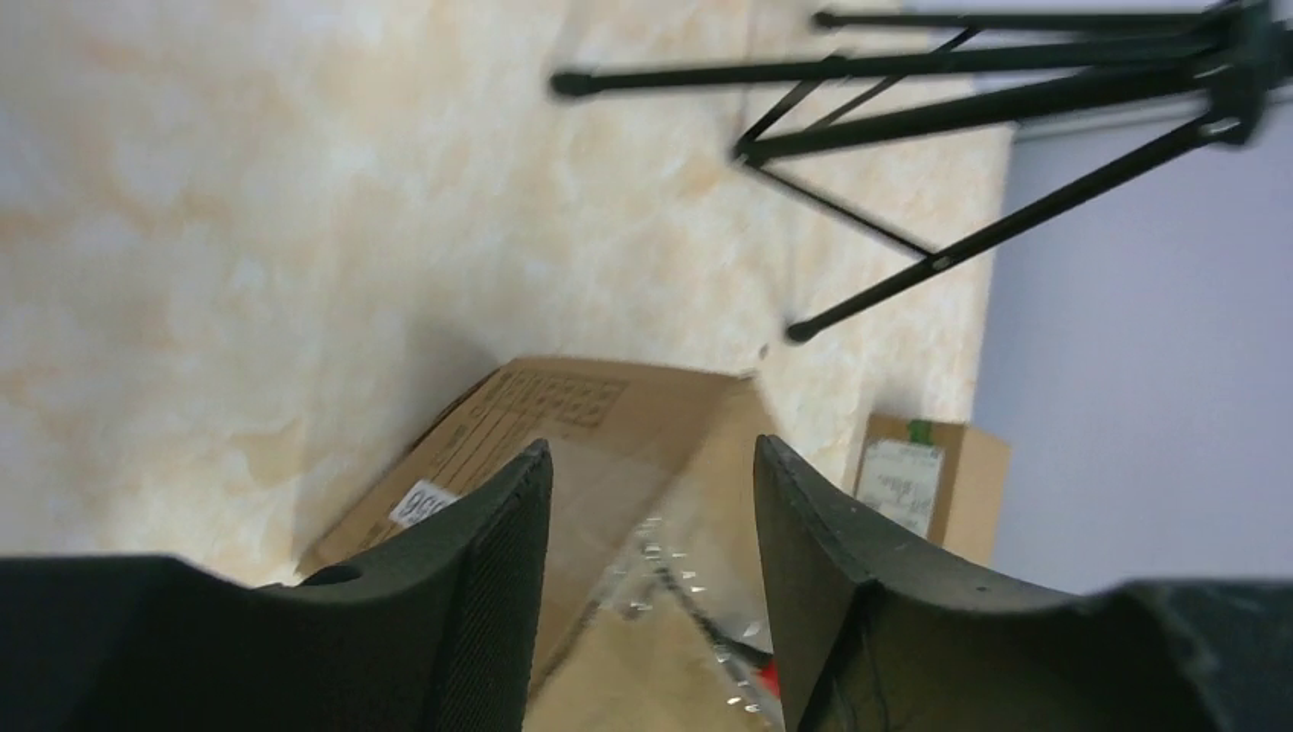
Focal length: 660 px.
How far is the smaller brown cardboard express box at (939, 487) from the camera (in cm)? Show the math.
Physical size ≈ 13.9 cm
Endpoints: (859, 473), (1000, 499)
Size in the image = √((1000 - 859)² + (499 - 473)²) = 143 px
Depth = focal length · physical size / size in the image = 660 · 13.9 / 143 = 64.2 cm
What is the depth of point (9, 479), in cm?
24.1
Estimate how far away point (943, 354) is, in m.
0.757
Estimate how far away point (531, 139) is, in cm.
37.3
